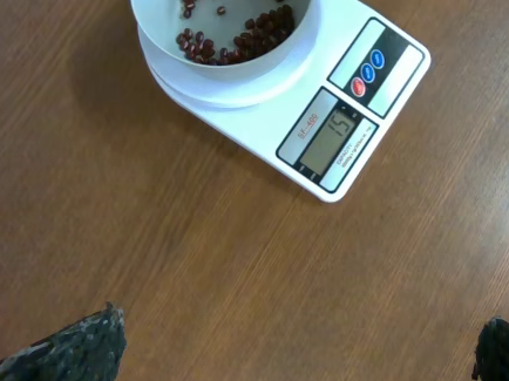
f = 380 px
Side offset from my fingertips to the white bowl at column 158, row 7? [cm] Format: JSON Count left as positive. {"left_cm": 10.4}
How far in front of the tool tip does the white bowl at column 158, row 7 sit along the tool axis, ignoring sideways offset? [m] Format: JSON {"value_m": 0.230}
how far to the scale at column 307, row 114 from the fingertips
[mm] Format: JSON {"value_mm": 227}
